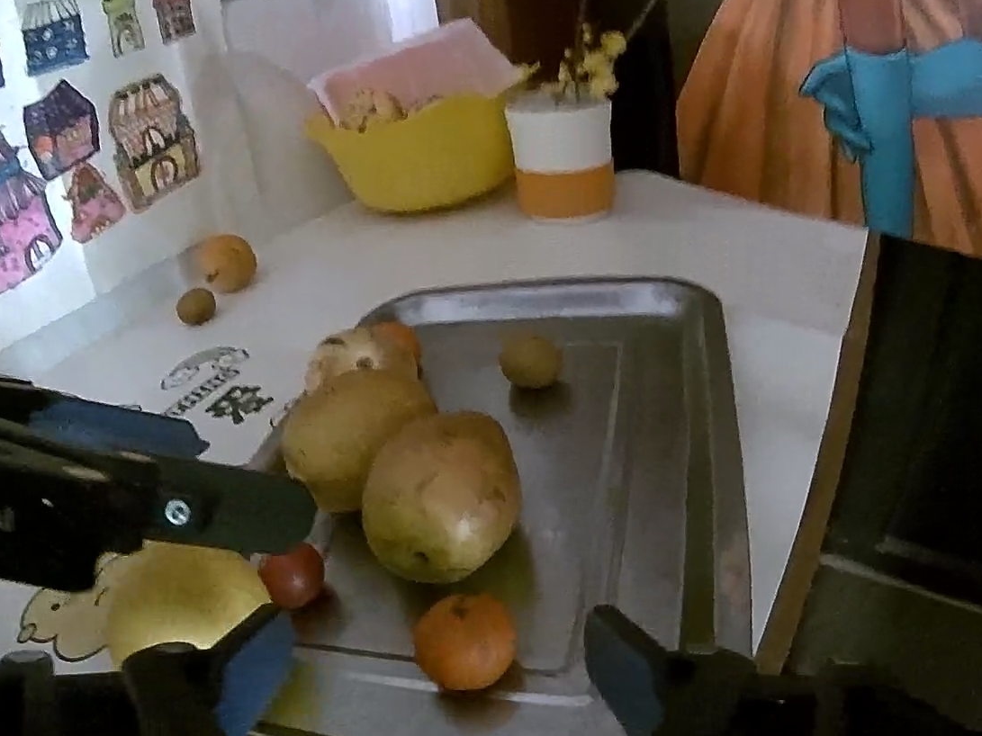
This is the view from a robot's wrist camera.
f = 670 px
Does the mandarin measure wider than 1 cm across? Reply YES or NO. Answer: YES.
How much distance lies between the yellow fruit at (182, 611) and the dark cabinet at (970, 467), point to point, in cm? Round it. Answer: 96 cm.
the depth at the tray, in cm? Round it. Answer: 22 cm.
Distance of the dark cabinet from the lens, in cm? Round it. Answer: 71 cm.
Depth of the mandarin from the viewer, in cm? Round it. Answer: 18 cm.
